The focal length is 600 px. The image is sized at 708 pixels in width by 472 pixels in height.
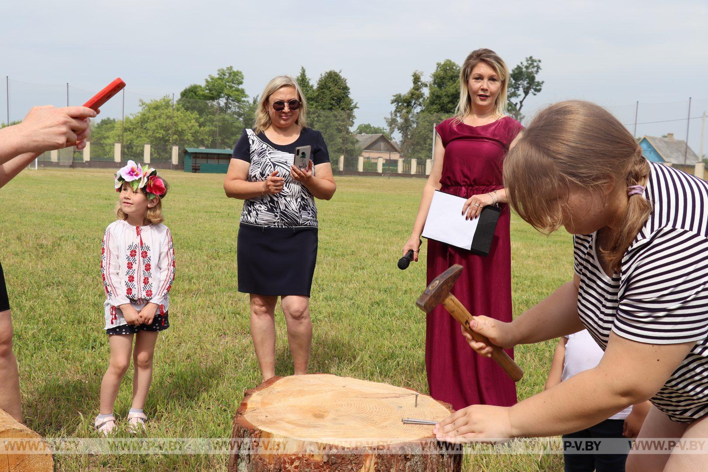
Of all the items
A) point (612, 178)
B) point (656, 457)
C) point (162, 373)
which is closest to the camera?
point (612, 178)

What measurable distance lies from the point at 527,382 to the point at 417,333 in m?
1.35

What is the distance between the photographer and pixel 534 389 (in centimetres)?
433

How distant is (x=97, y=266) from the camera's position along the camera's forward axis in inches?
320

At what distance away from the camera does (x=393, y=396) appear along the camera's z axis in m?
2.62

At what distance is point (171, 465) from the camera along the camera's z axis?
10.7ft

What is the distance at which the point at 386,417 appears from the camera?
2.39 metres

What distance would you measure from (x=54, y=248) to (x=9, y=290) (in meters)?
2.84

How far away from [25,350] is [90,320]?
946 mm

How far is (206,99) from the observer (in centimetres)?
7331

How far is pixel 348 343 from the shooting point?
5230 mm

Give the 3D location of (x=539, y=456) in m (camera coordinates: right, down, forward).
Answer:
(1.07, 1.27, 3.44)

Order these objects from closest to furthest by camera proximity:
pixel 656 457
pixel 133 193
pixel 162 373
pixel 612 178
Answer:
1. pixel 612 178
2. pixel 656 457
3. pixel 133 193
4. pixel 162 373

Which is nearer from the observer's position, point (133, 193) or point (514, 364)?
point (514, 364)

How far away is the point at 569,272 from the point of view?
9.09 meters

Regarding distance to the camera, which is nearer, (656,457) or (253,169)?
(656,457)

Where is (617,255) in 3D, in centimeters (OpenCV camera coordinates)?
(73, 5, 165)

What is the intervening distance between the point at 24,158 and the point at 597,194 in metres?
2.68

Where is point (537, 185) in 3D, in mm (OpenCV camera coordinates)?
(483, -134, 1574)

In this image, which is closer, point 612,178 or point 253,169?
point 612,178

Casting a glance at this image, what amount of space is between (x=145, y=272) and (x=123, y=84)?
1.38 meters

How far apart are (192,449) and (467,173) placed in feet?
7.97

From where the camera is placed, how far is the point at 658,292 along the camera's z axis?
1.54 meters
